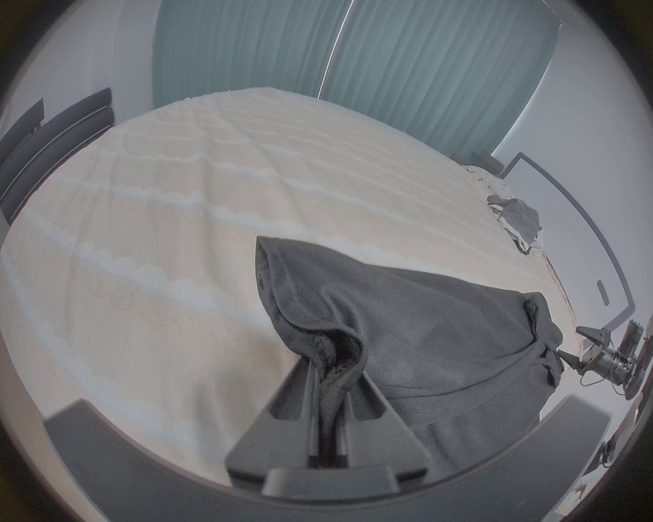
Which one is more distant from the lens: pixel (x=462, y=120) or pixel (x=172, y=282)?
Out of pixel (x=462, y=120) and pixel (x=172, y=282), the one further from the camera is pixel (x=462, y=120).
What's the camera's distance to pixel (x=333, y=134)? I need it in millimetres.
The distance from the camera to pixel (x=333, y=134) comes out to 364 millimeters.
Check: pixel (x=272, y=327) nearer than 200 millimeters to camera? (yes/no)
Yes
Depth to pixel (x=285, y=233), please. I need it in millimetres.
From the viewpoint of this photo, pixel (x=285, y=233) is 143 millimeters away.
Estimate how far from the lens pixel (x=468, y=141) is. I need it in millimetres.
The camera depth at pixel (x=468, y=141) is 1182 millimeters.
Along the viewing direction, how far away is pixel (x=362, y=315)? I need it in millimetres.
Relative to the camera, pixel (x=362, y=315) sits at a depth of 115 millimeters.
